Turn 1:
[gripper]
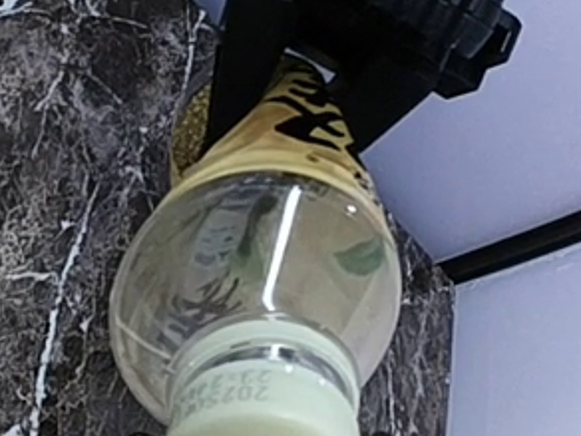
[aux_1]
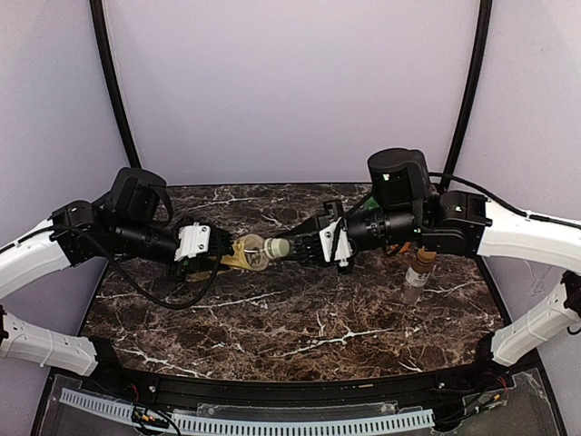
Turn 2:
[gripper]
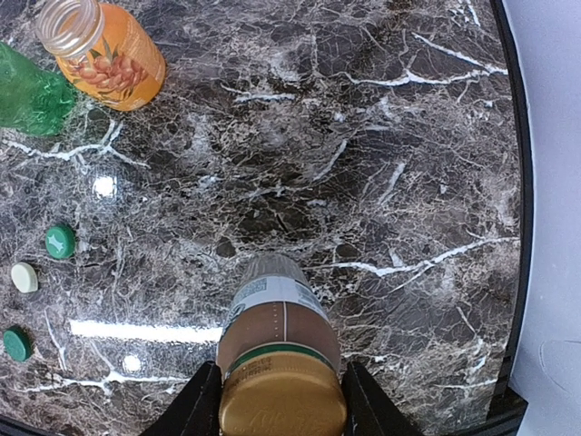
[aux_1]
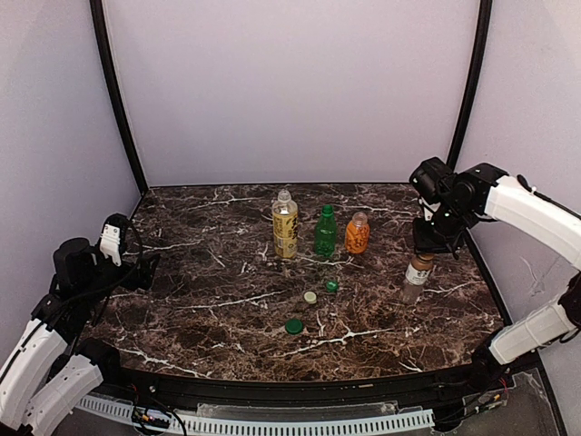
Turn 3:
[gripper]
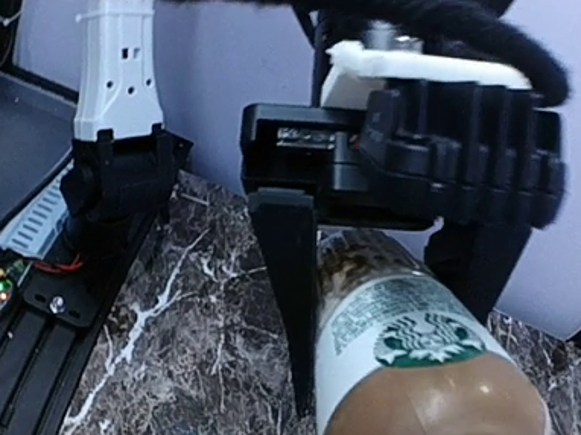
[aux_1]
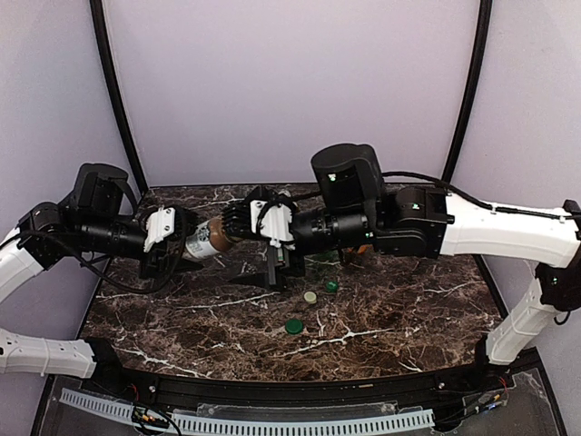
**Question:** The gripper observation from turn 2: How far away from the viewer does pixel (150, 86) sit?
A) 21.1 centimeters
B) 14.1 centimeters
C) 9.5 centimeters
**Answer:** A

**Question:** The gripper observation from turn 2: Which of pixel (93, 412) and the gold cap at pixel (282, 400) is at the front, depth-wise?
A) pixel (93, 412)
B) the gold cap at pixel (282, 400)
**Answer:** B

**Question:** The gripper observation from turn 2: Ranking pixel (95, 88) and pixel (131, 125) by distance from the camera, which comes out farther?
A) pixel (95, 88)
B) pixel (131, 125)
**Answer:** B

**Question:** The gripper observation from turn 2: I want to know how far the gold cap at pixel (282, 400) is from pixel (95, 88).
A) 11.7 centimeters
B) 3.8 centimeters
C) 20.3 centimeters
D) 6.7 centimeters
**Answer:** C

